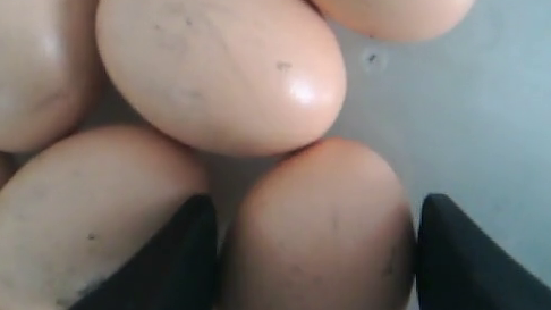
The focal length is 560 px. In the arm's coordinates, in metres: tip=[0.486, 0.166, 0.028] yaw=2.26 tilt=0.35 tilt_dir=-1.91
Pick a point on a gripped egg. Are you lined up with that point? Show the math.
Gripped egg: at (319, 268)
Spot straight below the gripper: (319, 235)
Offset right in the picture ≈ 0.004 m
Offset up in the picture ≈ 0.002 m
Picture right, in the arm's axes = (cos(yaw), sin(yaw)) = (cos(2.26), sin(2.26)) = (-0.636, 0.772)
Picture up, in the arm's axes = (-sin(yaw), cos(yaw)) = (-0.772, -0.636)
Move = offset right · picture right + offset up · picture up = 0.004 · (-0.636, 0.772) + 0.002 · (-0.772, -0.636) = (-0.004, 0.002) m
New position = tip + move = (0.486, 0.166) + (-0.004, 0.002) = (0.482, 0.168) m
Length of the move = √((-0.004)² + 0.002²) = 0.004 m
Lined up (within 0.02 m)? 0.004 < 0.02, so yes
